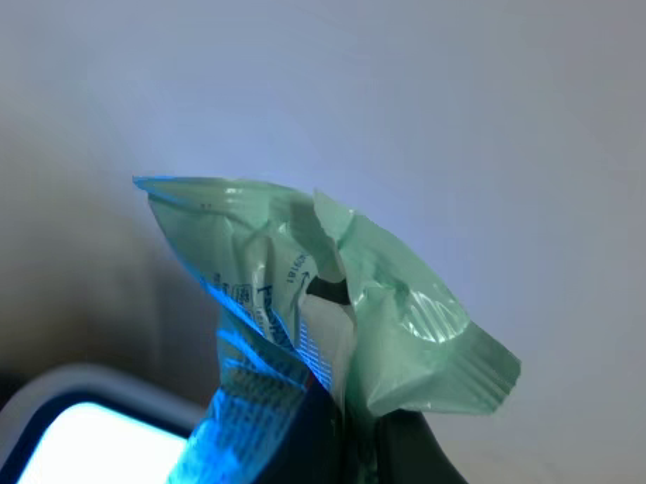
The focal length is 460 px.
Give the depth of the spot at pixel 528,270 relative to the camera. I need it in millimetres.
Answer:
Seen from the camera, the spot at pixel 528,270 lies at a depth of 186mm.
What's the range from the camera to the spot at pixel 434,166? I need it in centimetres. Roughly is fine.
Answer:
In this image, the depth of the spot at pixel 434,166 is roughly 17cm.
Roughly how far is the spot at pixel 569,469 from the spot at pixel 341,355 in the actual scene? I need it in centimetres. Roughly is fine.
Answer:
The direct distance between the spot at pixel 569,469 and the spot at pixel 341,355 works out to 25cm.
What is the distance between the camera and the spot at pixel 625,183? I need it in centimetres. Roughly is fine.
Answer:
The distance between the lens and the spot at pixel 625,183 is 17cm.
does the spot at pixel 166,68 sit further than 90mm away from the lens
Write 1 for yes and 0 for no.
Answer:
1
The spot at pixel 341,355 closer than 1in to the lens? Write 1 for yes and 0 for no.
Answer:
0
